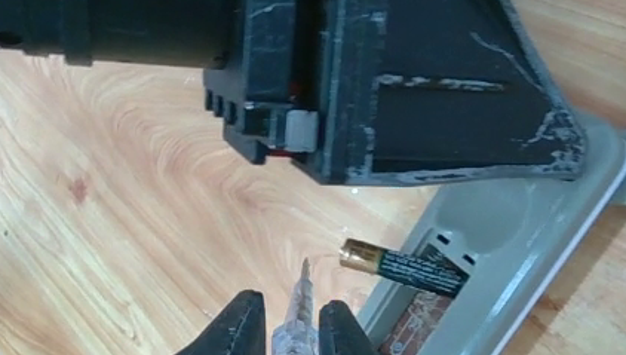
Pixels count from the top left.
the grey remote at x=511, y=236 observed depth	196 mm
less depth (point x=331, y=225 vs point x=86, y=109)	point x=331, y=225
point x=120, y=161 z-depth	351 mm
point x=86, y=109 to the grey remote at x=511, y=236 dist	275 mm
